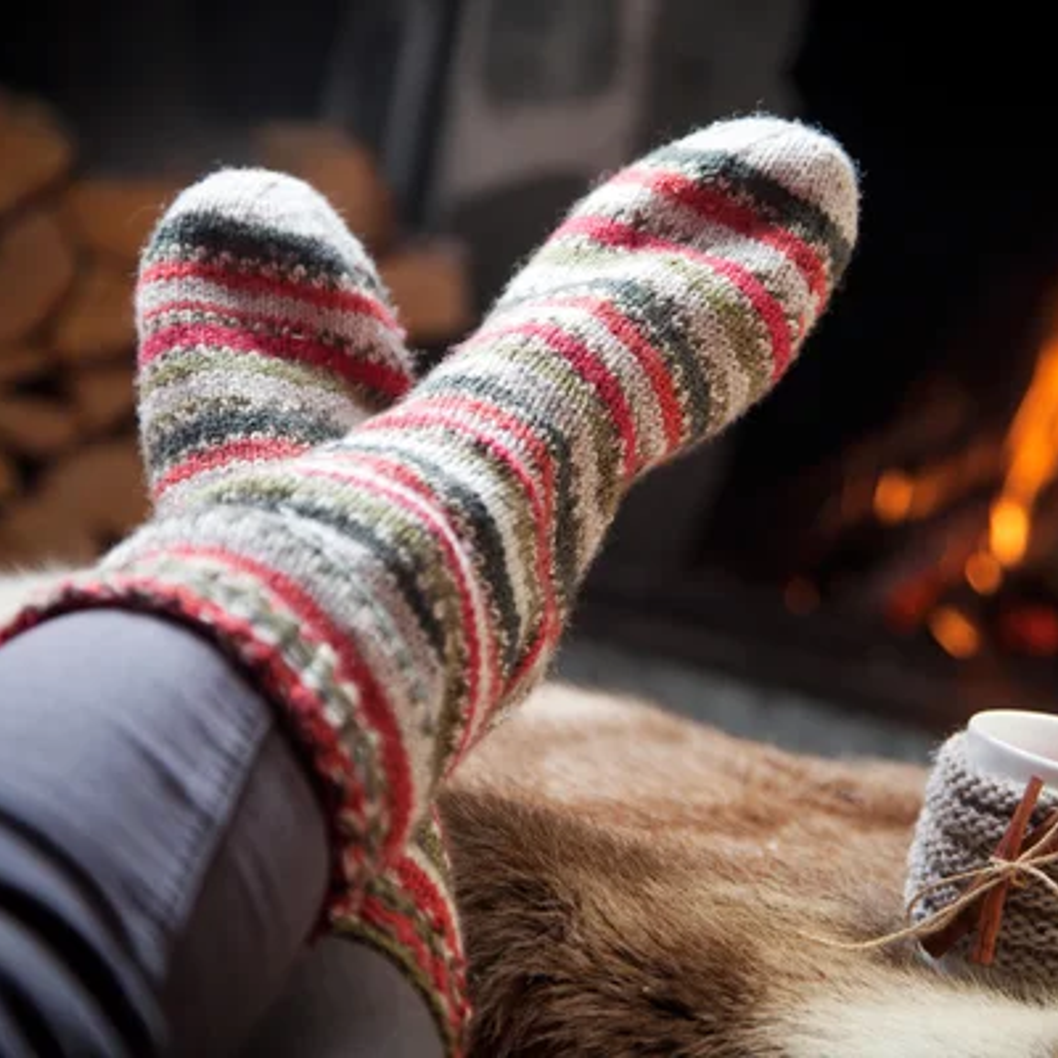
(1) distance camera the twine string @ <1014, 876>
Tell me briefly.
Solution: Depth: 77.3 cm.
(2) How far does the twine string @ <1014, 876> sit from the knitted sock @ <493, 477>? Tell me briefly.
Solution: That's roughly 22.3 cm.
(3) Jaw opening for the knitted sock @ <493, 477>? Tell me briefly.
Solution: 8.6 cm or so.
